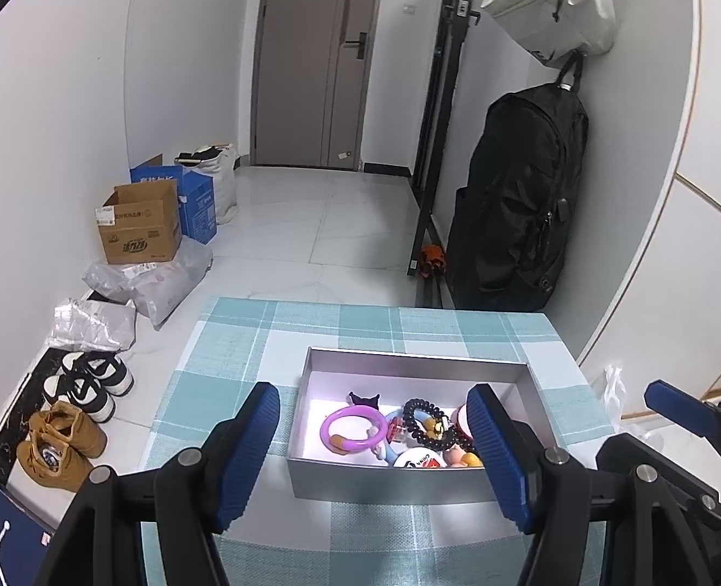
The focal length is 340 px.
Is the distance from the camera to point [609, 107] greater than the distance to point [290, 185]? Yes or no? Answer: no
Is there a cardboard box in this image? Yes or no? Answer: yes
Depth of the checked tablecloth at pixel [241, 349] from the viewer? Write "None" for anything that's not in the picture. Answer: approx. 317 mm
